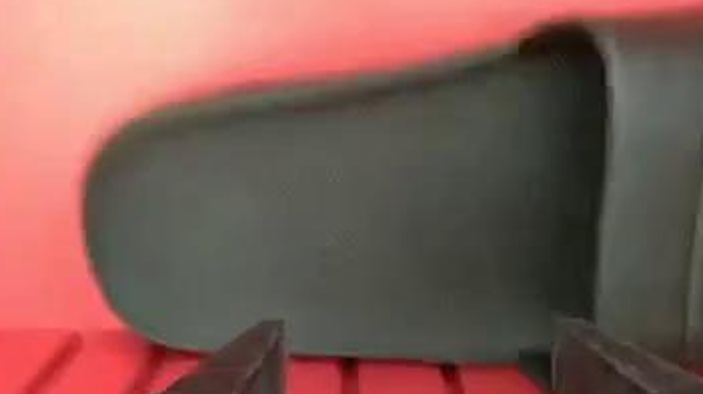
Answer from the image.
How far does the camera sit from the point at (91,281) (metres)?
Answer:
Depth: 0.234 metres.
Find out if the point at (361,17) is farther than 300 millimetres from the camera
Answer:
no
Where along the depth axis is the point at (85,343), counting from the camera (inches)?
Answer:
9.2 inches, roughly.
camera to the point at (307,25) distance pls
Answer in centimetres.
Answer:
Close to 21.0 centimetres.
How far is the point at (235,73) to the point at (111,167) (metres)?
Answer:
Around 0.050 metres, point to point.
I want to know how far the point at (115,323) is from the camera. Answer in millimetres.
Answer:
About 239 millimetres from the camera.
